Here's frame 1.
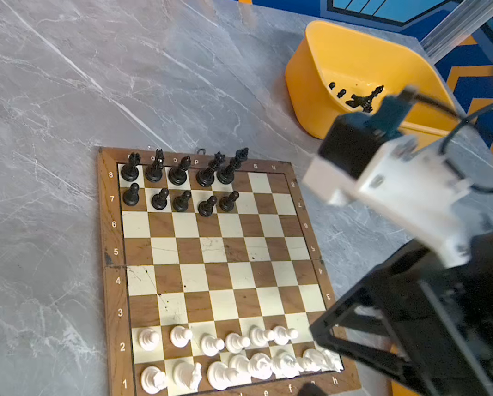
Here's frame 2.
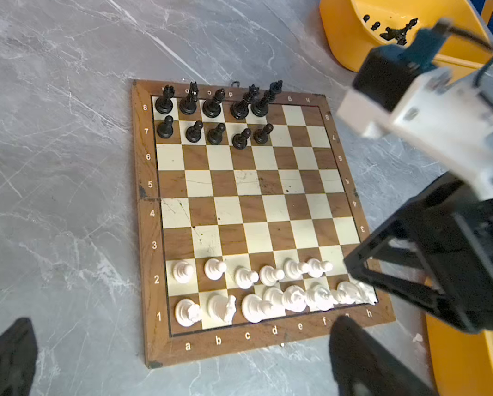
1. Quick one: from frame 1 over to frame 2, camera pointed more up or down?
down
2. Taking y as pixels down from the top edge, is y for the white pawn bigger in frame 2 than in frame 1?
no
